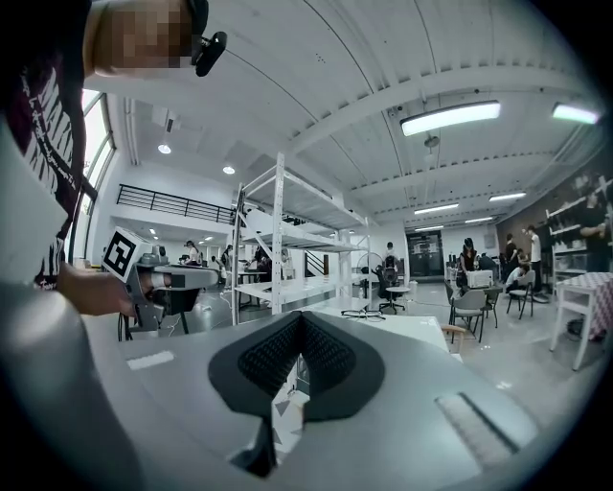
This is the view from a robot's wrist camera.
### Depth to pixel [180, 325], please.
4.9 feet

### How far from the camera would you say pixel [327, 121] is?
4.6 feet

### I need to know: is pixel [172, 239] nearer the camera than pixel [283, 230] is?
nope

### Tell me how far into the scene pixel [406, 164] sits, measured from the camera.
7.0 feet

